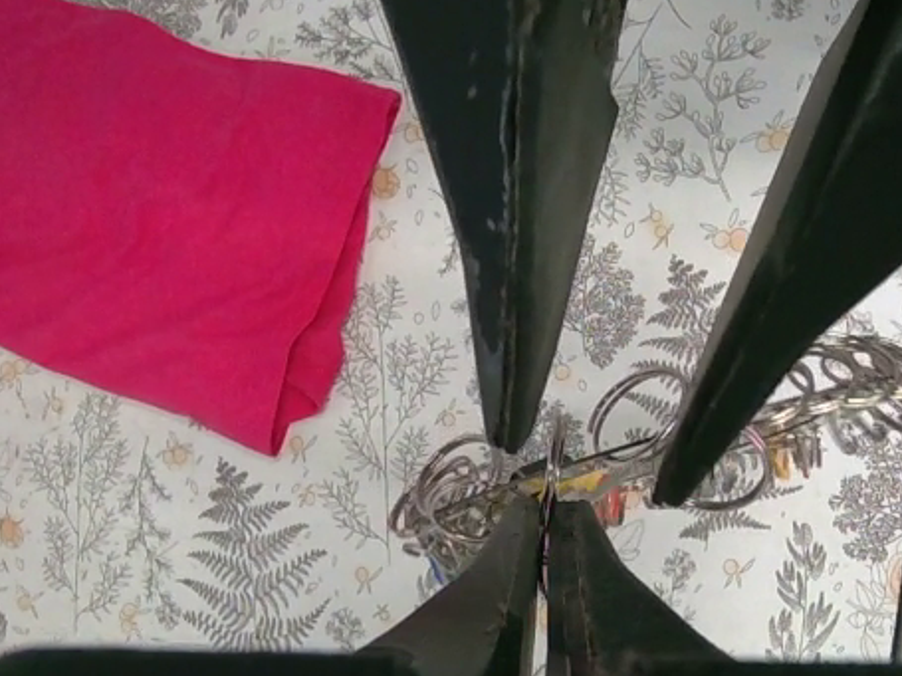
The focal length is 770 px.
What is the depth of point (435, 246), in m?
0.450
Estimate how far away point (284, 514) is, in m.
0.467
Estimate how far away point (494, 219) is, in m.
0.086
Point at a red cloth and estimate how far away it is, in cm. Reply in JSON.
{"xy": [143, 199], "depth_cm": 45.9}
